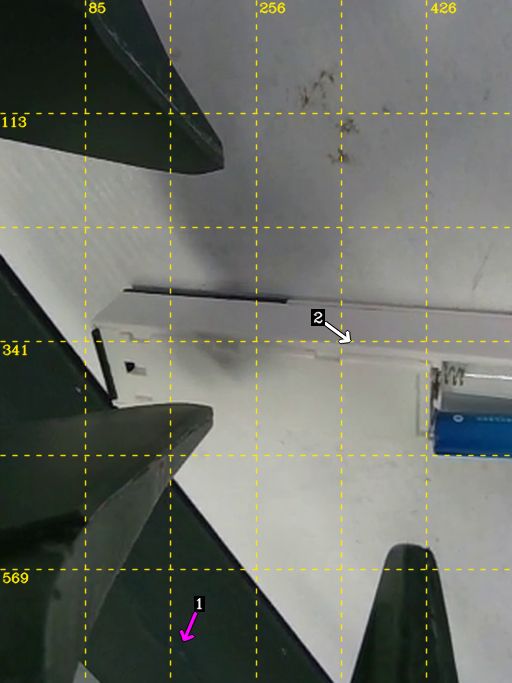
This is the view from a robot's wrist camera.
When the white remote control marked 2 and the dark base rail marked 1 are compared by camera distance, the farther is the dark base rail.
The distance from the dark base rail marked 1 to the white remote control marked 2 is 197 millimeters.
